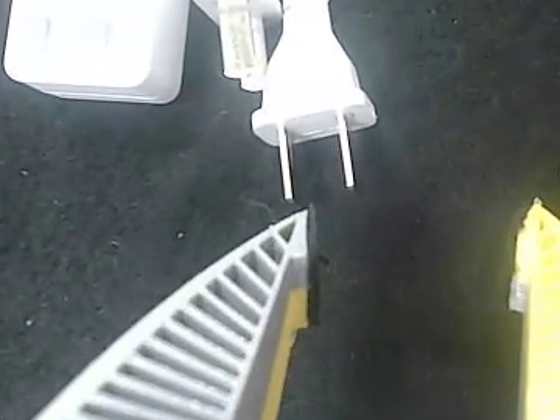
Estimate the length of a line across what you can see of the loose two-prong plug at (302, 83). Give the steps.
Actual size ≈ 1.9 cm
Edge pixels: (262, 99), (352, 65)
Apparent size = √((352 - 262)² + (99 - 65)²) = 96 px
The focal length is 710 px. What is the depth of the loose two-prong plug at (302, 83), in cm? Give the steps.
Distance from the camera = focal length · actual size / apparent size = 710 · 1.9 / 96 = 14.1 cm
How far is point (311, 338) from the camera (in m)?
0.141
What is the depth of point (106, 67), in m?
0.137
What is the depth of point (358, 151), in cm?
15.0
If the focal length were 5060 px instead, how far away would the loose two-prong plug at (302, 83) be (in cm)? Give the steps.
Distance from the camera = focal length · actual size / apparent size = 5060 · 1.9 / 96 = 100.1 cm
